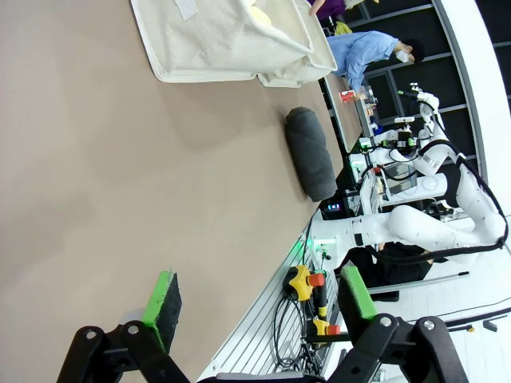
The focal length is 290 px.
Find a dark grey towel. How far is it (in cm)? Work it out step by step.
Position in the image: (306, 139)
Opposite edges: (296, 108), (324, 198)
Size in the image = sqrt((324 - 296)^2 + (198 - 108)^2) = 94 px
Real size ≈ 21.0 cm
Distance = focal length * real size / size in the image = 290 * 21.0 / 94 = 64.8 cm
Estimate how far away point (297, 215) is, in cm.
59.9
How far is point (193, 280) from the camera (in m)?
0.307
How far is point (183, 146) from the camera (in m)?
0.336
